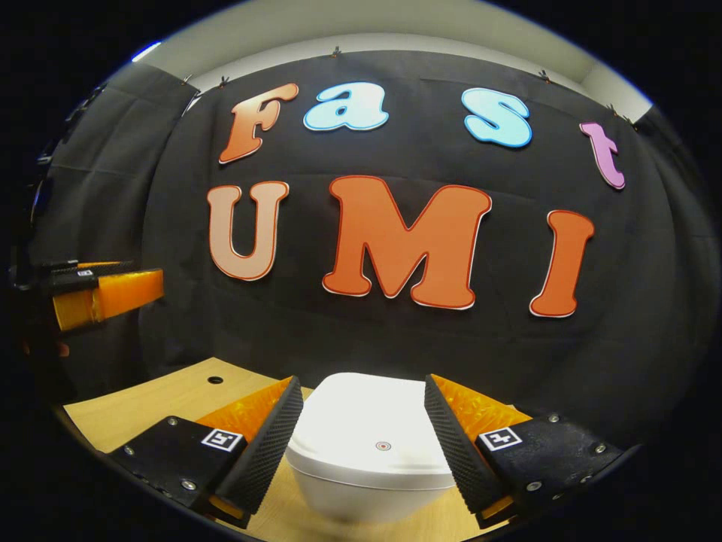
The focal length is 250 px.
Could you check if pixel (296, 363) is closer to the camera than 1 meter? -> yes
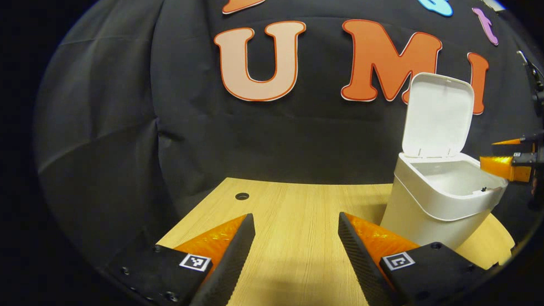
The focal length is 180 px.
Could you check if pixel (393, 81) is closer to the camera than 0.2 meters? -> no
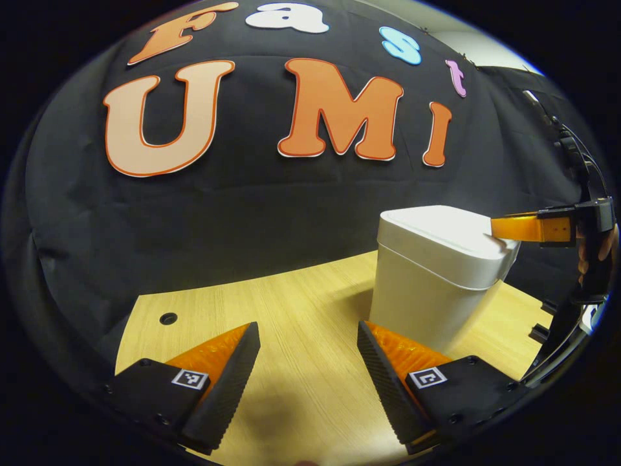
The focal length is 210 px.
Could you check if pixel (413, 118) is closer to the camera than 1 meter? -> yes
